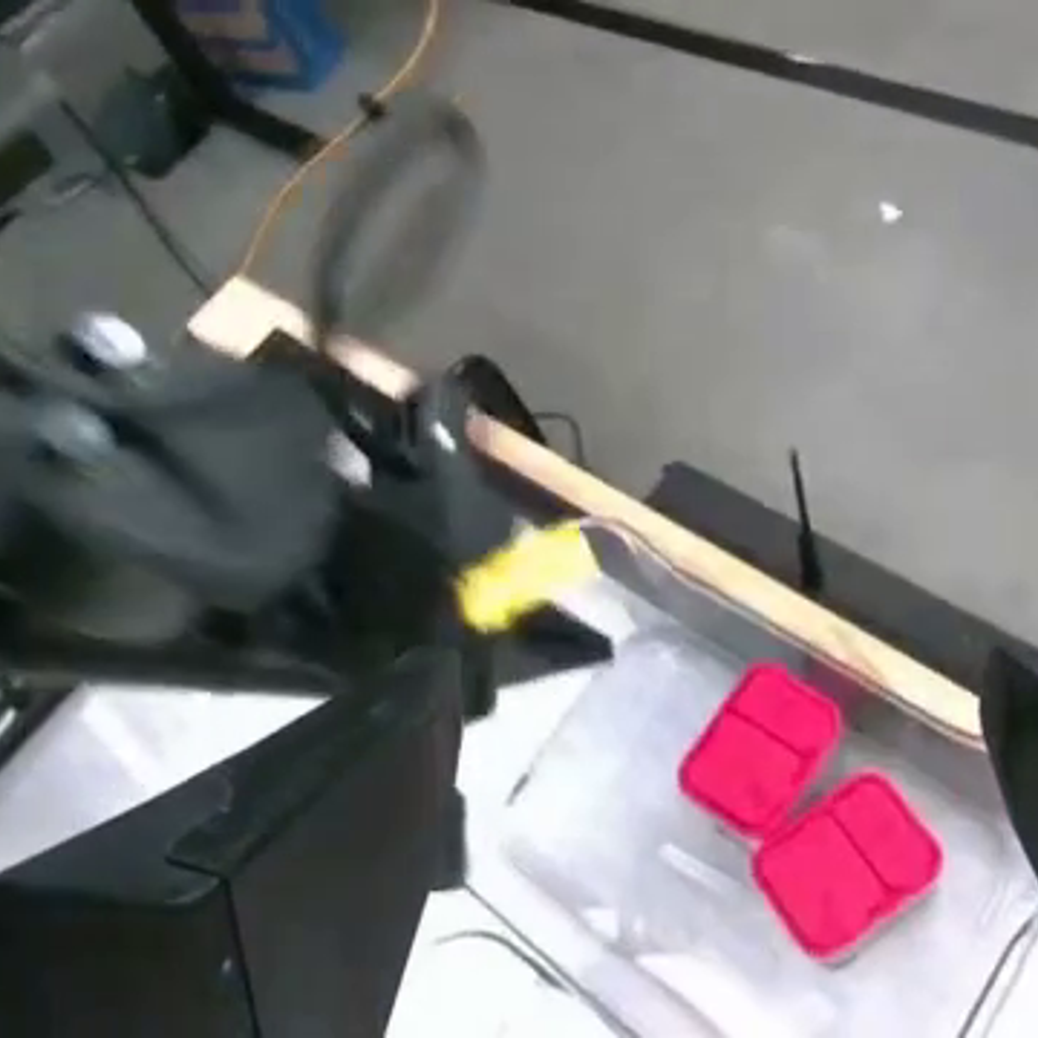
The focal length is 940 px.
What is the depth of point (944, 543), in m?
1.44
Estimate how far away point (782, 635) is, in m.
0.49
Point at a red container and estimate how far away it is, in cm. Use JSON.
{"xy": [756, 759], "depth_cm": 38.6}
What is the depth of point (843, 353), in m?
1.66
